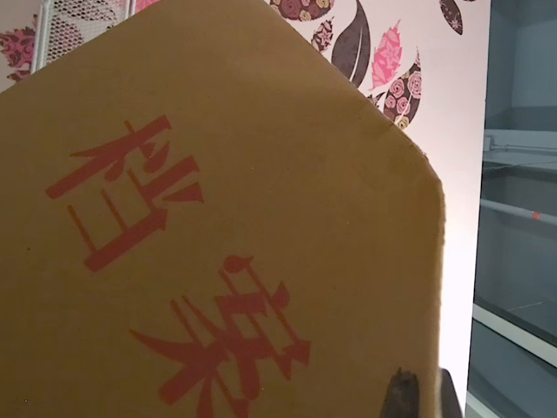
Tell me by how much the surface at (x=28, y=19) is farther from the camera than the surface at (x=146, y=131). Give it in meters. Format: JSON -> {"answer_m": 0.435}
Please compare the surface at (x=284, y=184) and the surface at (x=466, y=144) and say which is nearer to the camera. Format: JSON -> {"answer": "surface at (x=284, y=184)"}
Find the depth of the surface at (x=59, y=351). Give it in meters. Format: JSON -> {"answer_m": 0.117}
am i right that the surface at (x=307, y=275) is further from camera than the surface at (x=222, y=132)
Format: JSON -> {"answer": false}
